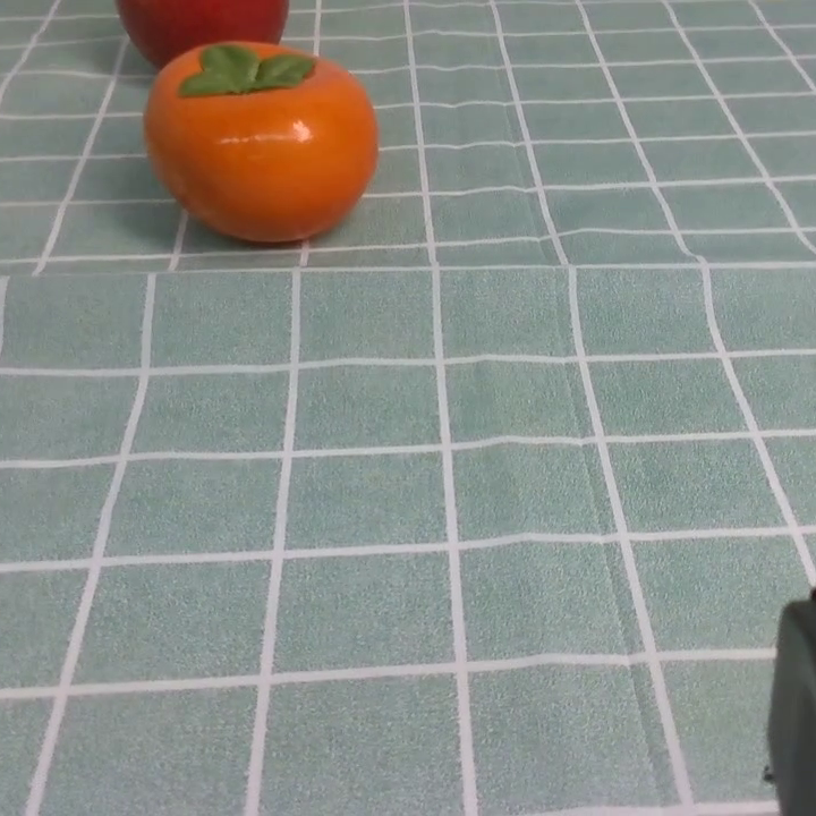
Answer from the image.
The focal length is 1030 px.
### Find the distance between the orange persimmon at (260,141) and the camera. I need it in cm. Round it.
35 centimeters

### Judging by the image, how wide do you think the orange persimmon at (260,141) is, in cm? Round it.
8 centimeters

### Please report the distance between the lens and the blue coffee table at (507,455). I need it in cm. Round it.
31 centimeters

